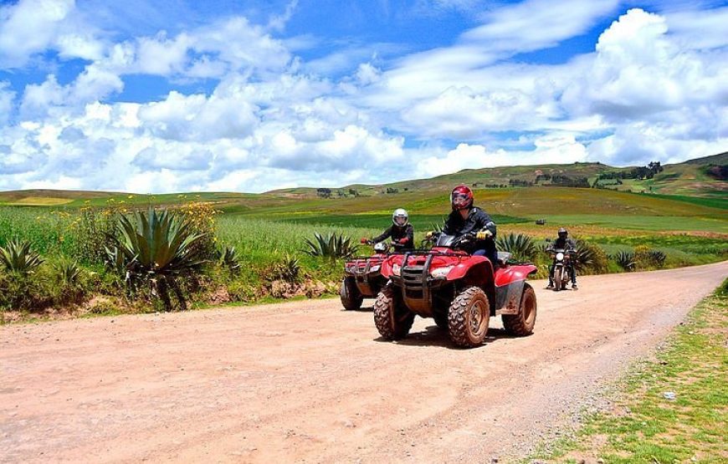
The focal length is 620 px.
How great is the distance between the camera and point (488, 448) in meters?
4.84

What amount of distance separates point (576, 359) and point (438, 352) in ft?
6.02

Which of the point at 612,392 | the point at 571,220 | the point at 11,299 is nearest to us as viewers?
the point at 612,392

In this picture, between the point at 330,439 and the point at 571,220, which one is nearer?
the point at 330,439

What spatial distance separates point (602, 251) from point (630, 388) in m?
30.1

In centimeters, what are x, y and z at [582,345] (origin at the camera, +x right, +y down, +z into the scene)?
(334, 174, 948)

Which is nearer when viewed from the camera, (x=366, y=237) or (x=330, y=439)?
(x=330, y=439)

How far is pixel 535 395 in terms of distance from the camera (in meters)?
6.46

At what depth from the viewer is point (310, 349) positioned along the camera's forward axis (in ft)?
28.6

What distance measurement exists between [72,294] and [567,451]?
10.3 meters

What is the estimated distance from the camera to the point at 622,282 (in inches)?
947

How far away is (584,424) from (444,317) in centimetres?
409

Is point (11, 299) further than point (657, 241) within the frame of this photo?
No

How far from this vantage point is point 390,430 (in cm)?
521

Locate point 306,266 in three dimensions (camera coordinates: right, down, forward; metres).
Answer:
(-1.65, 0.99, 17.95)

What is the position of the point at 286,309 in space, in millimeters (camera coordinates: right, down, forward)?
(-1726, 1736, 13875)

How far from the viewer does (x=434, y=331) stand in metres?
10.7

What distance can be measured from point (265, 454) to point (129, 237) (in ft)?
32.6

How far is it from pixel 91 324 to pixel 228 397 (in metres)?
5.85

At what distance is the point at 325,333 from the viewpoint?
10.3 m

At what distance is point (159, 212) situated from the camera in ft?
46.5

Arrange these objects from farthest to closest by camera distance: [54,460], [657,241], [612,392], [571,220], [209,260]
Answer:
[571,220]
[657,241]
[209,260]
[612,392]
[54,460]

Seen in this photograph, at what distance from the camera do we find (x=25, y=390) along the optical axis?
20.1 feet
